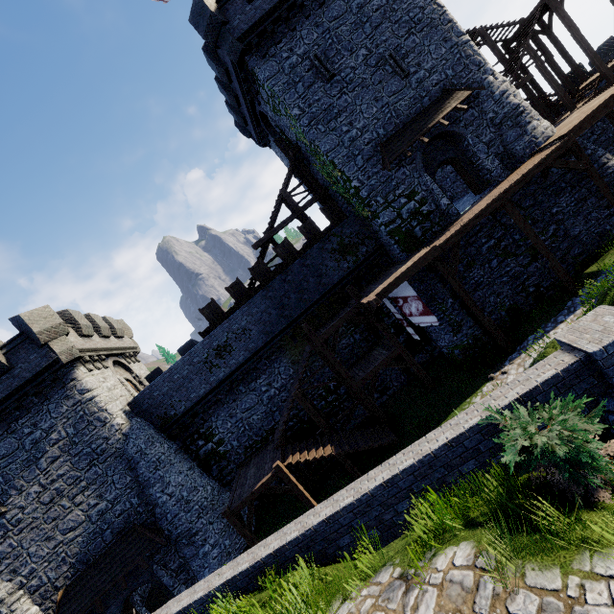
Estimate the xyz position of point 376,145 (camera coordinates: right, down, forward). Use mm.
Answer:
(3745, -8705, 16531)

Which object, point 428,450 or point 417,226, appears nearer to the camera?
point 428,450

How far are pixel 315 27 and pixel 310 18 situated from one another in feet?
1.67

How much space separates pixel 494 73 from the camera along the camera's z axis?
16.4 meters

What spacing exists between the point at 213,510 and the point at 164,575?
3.83 m

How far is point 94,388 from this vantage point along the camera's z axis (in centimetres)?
1650

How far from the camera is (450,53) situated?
16.3 m

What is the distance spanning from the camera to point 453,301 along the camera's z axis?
15.9 m

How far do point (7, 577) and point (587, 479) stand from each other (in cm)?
2358

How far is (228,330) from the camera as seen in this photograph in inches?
722

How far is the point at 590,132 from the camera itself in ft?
61.4

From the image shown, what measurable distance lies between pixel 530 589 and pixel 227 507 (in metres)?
13.3

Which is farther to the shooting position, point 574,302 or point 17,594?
point 17,594

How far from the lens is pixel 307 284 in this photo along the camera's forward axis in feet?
61.2

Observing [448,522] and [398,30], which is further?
[398,30]

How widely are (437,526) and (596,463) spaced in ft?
7.92

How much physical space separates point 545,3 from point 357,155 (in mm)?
16207

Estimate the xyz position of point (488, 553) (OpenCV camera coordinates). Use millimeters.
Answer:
(2215, 2998, 3740)

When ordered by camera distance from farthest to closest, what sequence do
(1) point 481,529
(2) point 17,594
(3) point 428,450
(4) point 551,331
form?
(2) point 17,594
(4) point 551,331
(3) point 428,450
(1) point 481,529

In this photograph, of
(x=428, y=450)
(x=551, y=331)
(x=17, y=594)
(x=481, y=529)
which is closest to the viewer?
(x=481, y=529)

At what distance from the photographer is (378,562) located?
5051mm

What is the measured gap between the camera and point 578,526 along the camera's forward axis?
3.30 metres

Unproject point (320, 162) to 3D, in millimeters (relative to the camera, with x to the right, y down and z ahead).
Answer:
(806, -8363, 17781)
